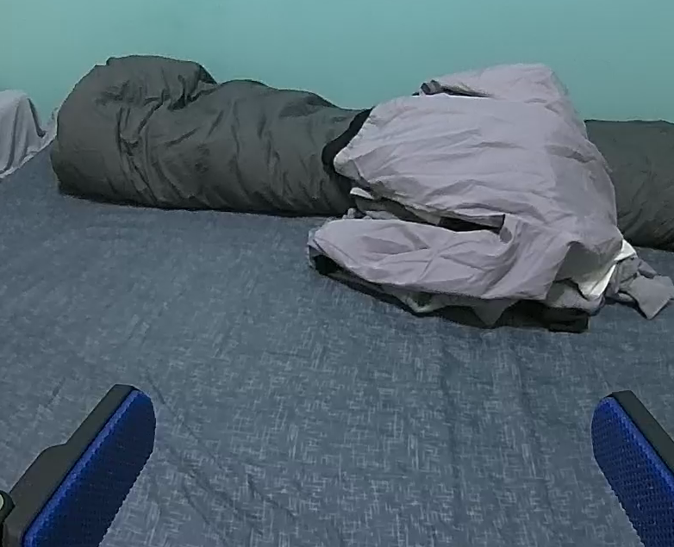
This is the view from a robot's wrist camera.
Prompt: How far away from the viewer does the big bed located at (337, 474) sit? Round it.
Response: 56 cm

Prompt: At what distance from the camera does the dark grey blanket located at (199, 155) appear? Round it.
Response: 97 cm

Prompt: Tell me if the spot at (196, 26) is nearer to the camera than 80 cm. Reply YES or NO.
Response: NO

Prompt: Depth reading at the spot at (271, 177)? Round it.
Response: 98 cm

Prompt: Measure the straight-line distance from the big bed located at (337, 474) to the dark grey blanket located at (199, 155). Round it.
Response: 66 cm

